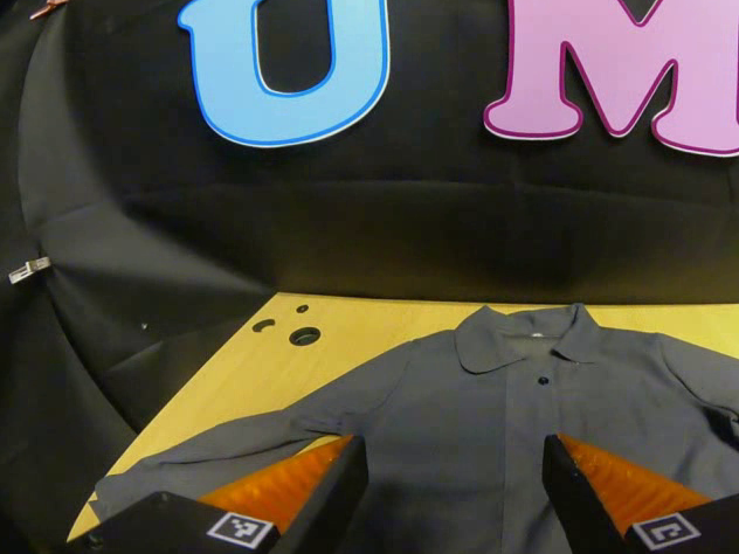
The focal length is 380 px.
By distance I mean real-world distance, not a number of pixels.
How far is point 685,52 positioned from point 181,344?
1000mm

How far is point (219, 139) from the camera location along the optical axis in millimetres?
504

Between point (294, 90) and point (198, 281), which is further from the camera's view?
point (198, 281)

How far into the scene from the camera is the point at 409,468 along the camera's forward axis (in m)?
0.323

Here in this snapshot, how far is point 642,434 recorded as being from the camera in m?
0.268

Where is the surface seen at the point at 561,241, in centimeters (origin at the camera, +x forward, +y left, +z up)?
(46.7, -26.4, 5.8)

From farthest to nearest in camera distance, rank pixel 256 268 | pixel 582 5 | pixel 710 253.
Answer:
pixel 256 268, pixel 710 253, pixel 582 5

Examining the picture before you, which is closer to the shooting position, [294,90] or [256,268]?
[294,90]

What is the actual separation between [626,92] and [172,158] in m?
0.670

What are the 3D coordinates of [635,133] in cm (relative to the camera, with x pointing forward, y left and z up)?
(32.6, -29.9, 19.7)

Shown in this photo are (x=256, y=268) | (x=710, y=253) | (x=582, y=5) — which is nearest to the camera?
(x=582, y=5)

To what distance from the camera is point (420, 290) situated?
615mm

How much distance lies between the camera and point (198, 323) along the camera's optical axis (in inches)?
28.71

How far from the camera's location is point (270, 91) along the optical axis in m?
0.432

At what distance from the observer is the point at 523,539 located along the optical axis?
0.224 metres

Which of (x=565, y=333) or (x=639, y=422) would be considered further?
(x=565, y=333)

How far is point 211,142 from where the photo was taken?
511 millimetres

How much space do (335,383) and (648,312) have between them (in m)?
0.496

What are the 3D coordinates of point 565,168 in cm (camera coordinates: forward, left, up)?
(39.3, -23.2, 15.3)

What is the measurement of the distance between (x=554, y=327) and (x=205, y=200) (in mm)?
613

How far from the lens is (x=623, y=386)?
0.338 m

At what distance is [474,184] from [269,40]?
0.357 meters

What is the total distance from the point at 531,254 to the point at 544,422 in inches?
10.92
